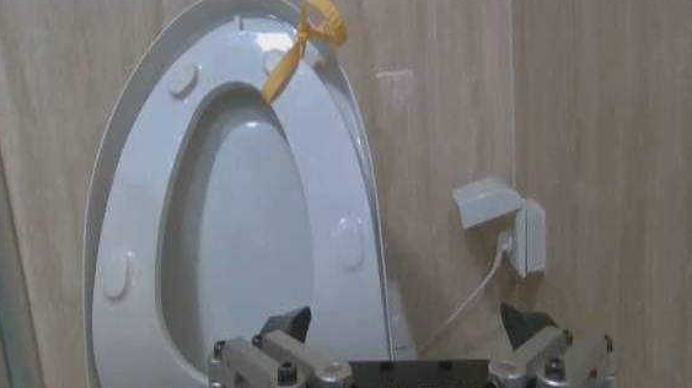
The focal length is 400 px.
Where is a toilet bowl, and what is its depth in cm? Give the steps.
Pixel: (231, 215)
Endpoints: (85, 242), (375, 194)
Apparent size = sqrt((375 - 85)**2 + (242 - 194)**2) = 294 px
Actual size ~ 38.9 cm
Depth = focal length * actual size / apparent size = 400 * 38.9 / 294 = 52.9 cm
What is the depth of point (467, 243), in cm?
82.1
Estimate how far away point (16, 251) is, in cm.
79.6
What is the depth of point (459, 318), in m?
0.821
